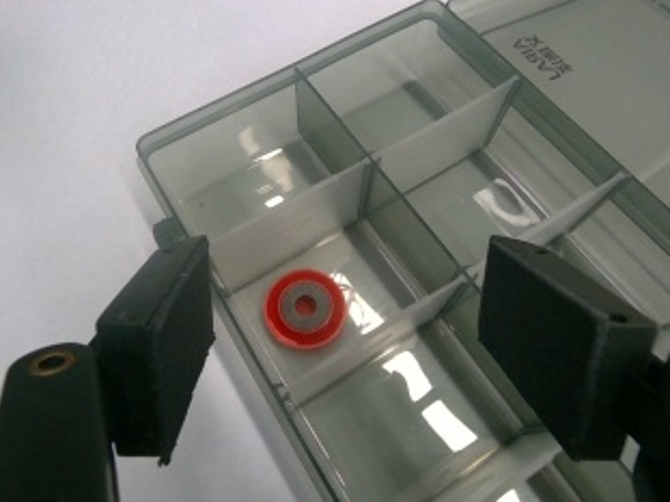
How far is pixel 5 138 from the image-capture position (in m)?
0.201

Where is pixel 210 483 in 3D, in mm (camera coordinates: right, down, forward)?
(-41, 76, 149)

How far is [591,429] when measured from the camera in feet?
0.242

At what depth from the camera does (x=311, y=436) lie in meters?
0.155

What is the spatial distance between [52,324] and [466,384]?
0.498 feet

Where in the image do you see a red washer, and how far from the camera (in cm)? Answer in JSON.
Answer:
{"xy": [304, 307], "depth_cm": 16.8}

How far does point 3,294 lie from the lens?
6.78 inches

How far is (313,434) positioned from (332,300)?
4.5 centimetres

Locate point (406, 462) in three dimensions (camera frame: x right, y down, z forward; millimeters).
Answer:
(23, 69, 154)

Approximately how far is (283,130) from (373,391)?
0.108 metres

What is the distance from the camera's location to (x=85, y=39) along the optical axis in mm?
225

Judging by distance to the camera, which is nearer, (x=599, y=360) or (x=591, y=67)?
(x=599, y=360)

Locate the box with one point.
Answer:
[406,130]

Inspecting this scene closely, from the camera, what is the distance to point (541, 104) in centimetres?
16.9

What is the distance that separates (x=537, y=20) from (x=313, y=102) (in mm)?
139

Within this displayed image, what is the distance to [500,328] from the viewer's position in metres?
0.095

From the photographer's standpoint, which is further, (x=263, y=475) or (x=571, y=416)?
(x=263, y=475)

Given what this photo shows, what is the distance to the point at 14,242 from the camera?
0.594 ft

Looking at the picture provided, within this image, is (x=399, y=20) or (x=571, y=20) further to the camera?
(x=571, y=20)
